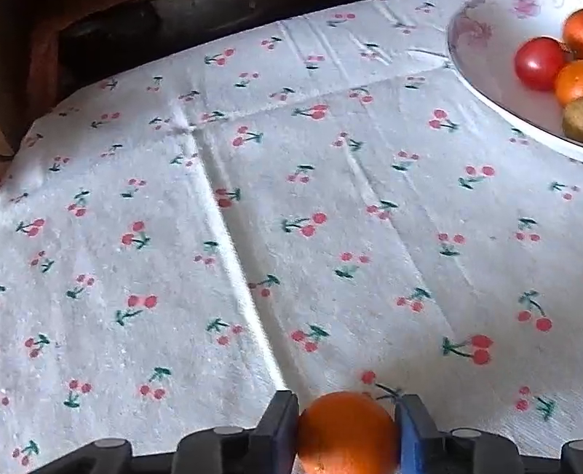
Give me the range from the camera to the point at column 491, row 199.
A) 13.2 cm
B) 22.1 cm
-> B
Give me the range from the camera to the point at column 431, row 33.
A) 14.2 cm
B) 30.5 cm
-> B
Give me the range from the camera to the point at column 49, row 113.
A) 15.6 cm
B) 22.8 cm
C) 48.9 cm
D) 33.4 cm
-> D
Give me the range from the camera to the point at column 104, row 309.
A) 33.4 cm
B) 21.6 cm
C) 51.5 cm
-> B
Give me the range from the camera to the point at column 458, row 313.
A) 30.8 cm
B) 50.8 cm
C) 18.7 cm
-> C
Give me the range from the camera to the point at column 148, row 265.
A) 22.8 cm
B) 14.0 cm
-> A
